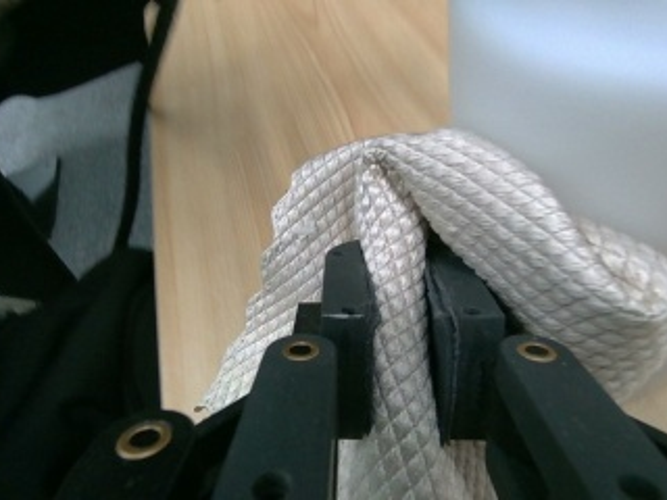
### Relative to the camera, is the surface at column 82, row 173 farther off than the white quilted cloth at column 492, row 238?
yes

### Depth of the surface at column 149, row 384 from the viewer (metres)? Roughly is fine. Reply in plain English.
The camera is separated from the surface at column 149, row 384 by 0.24 m.

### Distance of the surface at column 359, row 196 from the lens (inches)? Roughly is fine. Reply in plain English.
The surface at column 359, row 196 lies at roughly 4 in from the camera.

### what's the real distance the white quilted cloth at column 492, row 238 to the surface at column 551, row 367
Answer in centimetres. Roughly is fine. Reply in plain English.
Straight-line distance, the white quilted cloth at column 492, row 238 to the surface at column 551, row 367: 3 cm.

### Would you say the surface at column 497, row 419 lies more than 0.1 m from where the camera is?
no

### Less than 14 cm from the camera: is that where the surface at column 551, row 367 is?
yes

